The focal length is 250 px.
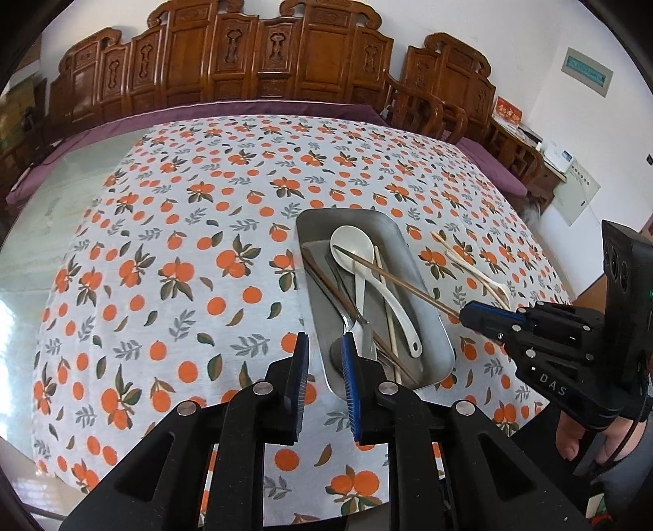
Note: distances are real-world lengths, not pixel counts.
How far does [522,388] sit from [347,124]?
72.6cm

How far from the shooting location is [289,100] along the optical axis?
1036mm

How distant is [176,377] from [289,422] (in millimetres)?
188

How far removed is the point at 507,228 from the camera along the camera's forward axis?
0.473 meters

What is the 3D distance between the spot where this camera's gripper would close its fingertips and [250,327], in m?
0.137

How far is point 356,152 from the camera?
508 mm

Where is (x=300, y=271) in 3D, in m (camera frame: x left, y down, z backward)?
(0.028, -0.007, -0.281)

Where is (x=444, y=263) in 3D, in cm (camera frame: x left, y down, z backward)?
(-17.8, -2.2, -35.0)

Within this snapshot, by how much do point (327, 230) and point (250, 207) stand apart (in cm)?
12.4

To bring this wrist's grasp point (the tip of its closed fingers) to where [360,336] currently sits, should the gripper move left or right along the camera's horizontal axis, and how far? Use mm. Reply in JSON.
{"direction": "right", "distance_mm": 35}

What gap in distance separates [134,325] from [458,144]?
4.744ft

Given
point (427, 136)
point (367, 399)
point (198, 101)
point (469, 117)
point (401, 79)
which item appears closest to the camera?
point (367, 399)

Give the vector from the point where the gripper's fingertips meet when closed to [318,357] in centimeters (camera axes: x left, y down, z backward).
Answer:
(0.8, 4.3, -10.7)

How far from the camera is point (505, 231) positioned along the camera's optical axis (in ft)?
1.507

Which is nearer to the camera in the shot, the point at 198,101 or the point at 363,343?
the point at 363,343

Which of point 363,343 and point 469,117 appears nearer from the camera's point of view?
point 363,343

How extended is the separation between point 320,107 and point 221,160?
33.29 inches

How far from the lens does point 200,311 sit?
0.241 m

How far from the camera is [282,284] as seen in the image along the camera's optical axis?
0.915 ft

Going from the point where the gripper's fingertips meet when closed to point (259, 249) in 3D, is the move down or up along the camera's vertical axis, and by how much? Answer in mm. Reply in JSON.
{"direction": "up", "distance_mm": 70}

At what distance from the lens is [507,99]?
108.4 cm

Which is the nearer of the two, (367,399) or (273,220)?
(367,399)

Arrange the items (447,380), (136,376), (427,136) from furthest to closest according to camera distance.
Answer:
(427,136), (447,380), (136,376)

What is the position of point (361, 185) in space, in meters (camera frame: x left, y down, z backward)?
(-0.064, -0.166, -0.427)

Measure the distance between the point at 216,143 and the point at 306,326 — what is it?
0.444m

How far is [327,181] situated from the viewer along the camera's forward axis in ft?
1.356

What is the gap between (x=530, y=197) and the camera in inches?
51.96
